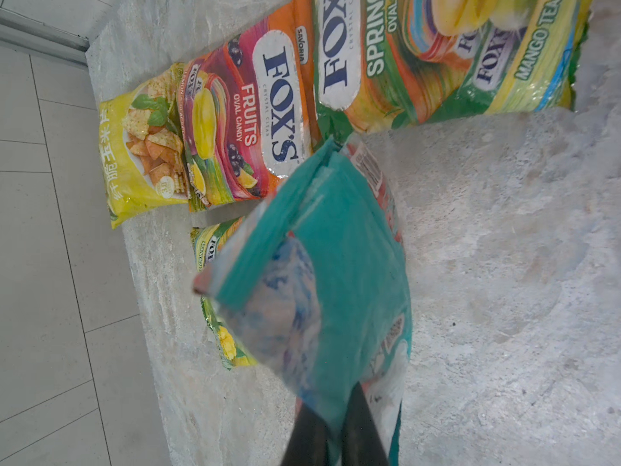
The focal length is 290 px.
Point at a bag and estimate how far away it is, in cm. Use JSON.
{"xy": [455, 29], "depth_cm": 13.9}
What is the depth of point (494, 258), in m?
0.173
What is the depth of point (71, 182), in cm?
39.8
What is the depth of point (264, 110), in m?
0.211
